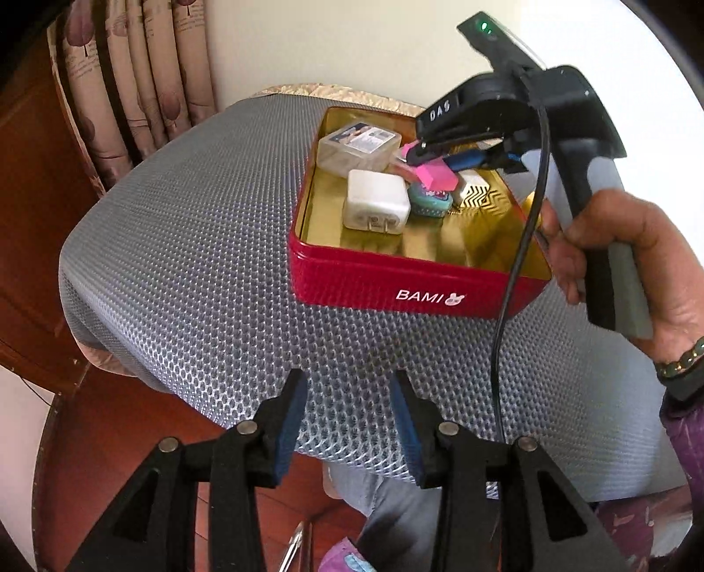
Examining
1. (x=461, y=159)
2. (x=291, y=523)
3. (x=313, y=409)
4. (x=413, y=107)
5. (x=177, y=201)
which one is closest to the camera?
(x=313, y=409)

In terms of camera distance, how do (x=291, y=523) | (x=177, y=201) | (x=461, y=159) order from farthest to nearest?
(x=291, y=523) > (x=177, y=201) > (x=461, y=159)

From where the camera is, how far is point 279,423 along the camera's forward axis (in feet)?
0.253

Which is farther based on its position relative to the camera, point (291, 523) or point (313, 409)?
point (291, 523)

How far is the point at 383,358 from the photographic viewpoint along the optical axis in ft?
0.562

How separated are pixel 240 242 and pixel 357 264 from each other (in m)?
0.113

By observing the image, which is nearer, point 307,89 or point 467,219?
point 467,219

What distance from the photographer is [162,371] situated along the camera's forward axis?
0.156 metres

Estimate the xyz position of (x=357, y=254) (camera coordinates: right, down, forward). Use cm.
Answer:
(0.6, -2.5, 14.3)

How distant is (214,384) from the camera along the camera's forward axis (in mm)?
150

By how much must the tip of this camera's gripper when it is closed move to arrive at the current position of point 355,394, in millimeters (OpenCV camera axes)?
(5, 22, 28)

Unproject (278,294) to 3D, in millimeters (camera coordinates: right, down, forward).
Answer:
(-48, -5, 185)

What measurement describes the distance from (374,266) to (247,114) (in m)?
0.384

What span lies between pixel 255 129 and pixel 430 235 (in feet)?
0.934

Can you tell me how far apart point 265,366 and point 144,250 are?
0.164 m

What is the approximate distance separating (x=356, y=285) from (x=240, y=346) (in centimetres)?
8.5

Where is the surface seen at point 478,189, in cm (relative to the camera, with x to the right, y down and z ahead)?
(12.4, -10.5, 21.6)

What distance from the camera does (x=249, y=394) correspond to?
0.149 metres

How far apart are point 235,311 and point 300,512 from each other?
0.705m

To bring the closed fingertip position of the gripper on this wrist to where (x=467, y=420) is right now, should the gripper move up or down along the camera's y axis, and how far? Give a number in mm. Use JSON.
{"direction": "down", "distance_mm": 44}

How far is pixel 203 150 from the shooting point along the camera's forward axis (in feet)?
0.903

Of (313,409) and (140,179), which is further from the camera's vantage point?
(140,179)

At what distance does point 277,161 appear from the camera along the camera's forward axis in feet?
0.869

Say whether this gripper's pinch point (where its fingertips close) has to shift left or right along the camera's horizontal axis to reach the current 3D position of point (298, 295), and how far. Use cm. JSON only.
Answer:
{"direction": "left", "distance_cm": 3.2}

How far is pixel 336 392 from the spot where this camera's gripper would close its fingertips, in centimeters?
3.4

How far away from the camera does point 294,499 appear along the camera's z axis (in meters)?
0.592

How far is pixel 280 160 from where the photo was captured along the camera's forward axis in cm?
26.6
